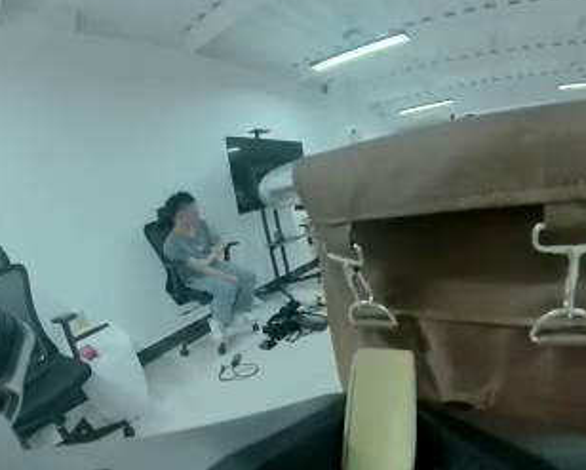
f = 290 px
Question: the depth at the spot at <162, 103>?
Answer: around 3075 millimetres

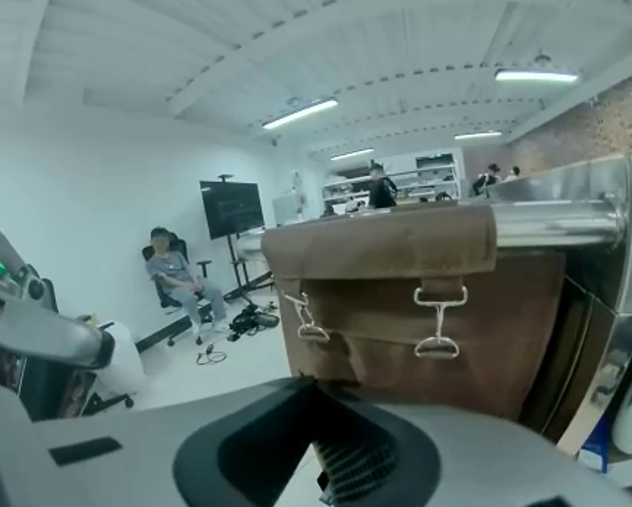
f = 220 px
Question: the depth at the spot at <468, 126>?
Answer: around 3551 millimetres

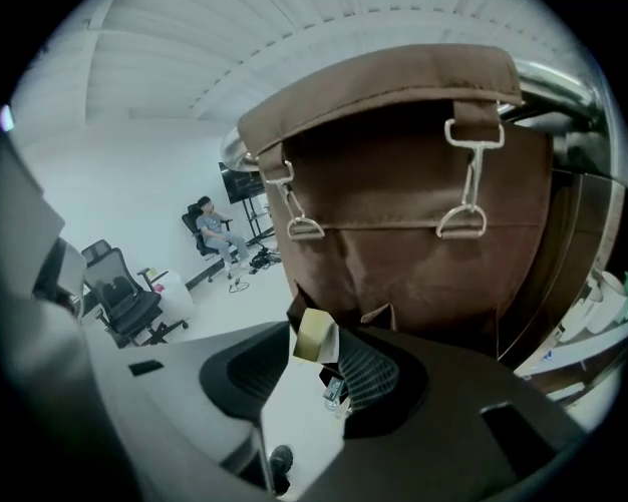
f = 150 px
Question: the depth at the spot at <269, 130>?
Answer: around 72 millimetres

